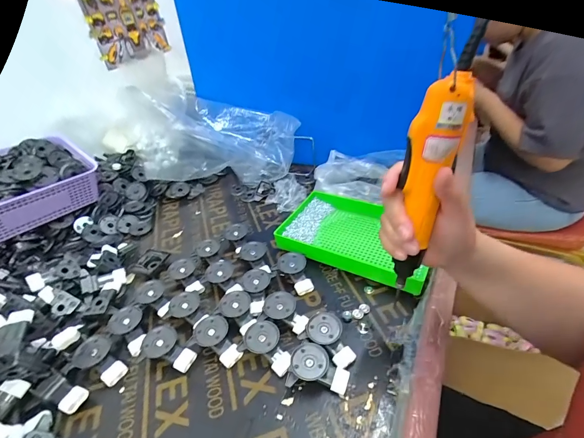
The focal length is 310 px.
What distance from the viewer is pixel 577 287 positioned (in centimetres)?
35.2

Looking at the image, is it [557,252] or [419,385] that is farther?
[557,252]

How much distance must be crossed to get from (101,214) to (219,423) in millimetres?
494

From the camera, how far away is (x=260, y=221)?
2.066ft

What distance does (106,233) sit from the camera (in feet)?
2.07

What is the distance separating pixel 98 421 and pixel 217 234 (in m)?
0.33

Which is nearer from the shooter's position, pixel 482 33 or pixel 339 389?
pixel 482 33

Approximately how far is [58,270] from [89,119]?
0.52 metres

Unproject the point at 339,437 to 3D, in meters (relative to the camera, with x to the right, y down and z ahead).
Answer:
(0.048, 0.222, 0.318)

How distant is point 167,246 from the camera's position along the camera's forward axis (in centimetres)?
59.4

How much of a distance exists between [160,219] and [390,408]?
0.55 m

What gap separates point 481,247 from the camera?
328mm

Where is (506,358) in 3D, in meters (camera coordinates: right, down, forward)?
(0.503, 0.327, 0.736)

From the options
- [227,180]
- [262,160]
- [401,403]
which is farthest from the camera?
[227,180]

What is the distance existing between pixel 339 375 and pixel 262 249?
9.07 inches

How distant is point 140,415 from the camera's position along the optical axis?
0.35m

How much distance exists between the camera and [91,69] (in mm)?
815

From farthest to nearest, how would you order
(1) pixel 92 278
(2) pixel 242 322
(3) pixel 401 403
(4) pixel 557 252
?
1. (4) pixel 557 252
2. (1) pixel 92 278
3. (2) pixel 242 322
4. (3) pixel 401 403

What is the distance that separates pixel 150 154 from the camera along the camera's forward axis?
2.564 feet

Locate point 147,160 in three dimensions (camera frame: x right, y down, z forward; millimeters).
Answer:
(-361, -146, 786)

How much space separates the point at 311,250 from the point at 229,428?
25.7 centimetres

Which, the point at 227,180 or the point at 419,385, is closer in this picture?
the point at 419,385

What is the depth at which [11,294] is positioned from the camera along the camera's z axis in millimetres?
455
